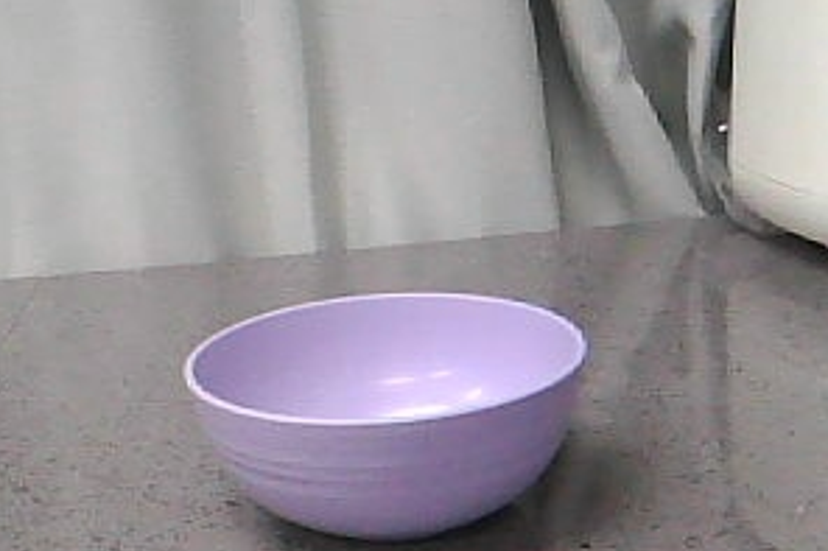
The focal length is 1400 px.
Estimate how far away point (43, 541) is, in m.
0.49
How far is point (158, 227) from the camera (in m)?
0.86
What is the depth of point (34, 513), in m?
0.52
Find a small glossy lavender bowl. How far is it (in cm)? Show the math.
Pixel: (331, 432)
Opposite edges: (200, 416), (569, 416)
Apparent size = 569 - 200 = 369 px
True size: about 11.7 cm
Depth = focal length * true size / apparent size = 1400 * 11.7 / 369 = 44.4 cm
